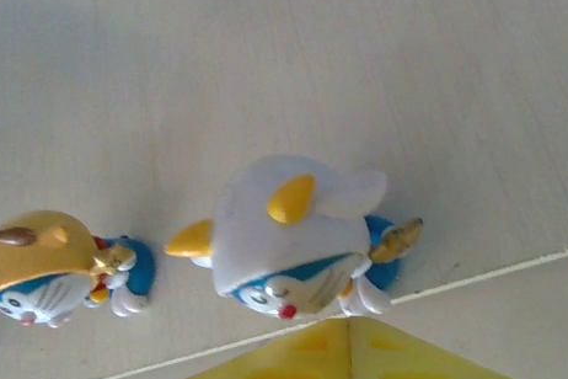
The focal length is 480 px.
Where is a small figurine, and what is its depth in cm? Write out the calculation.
Position in the image: (43, 266)
Edges: (34, 324), (74, 218)
Span in the image = √((74 - 34)² + (324 - 218)²) = 113 px
Physical span ≈ 2.9 cm
Depth = focal length · physical span / span in the image = 480 · 2.9 / 113 = 12.3 cm
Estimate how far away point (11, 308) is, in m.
0.120
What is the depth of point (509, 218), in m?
0.096
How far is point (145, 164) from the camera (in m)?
0.158
